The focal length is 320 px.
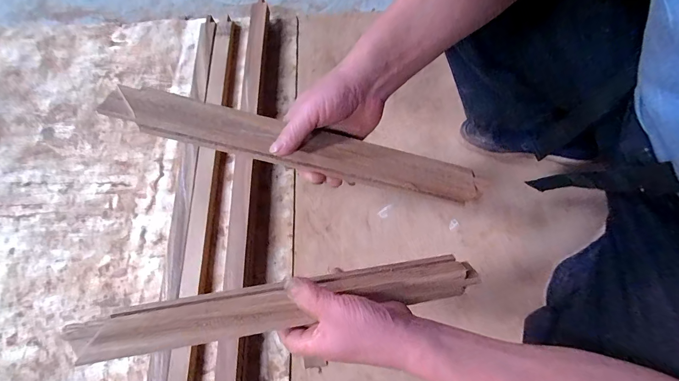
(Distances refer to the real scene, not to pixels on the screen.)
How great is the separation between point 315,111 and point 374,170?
0.084 meters

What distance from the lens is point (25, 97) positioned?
0.778m

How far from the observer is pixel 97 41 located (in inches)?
32.05

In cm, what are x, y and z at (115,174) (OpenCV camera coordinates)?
(-48.7, -3.4, 70.4)

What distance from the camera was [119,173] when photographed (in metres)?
0.706

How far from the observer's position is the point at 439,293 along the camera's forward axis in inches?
13.41

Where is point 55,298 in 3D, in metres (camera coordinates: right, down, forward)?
(-0.554, 0.212, 0.631)

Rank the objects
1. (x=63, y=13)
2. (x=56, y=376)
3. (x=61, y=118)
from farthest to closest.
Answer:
(x=63, y=13), (x=61, y=118), (x=56, y=376)

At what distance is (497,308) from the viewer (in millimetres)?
602

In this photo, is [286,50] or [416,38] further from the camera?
[286,50]

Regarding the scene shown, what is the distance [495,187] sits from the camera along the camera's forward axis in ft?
2.139

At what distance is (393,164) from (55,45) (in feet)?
3.195

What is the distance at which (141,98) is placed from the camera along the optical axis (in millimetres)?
307

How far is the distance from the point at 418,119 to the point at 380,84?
1.429 ft

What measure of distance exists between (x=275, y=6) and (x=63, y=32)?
21.42 inches

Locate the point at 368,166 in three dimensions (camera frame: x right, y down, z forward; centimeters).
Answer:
(2.9, -2.4, 32.8)

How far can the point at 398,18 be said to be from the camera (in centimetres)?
30.1

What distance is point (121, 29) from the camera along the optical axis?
0.835 metres

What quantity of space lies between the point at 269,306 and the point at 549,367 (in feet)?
0.785

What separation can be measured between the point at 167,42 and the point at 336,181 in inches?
28.42

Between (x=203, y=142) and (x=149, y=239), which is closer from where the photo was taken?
(x=203, y=142)

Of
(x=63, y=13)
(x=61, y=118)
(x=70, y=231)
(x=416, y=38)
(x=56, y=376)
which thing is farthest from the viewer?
(x=63, y=13)
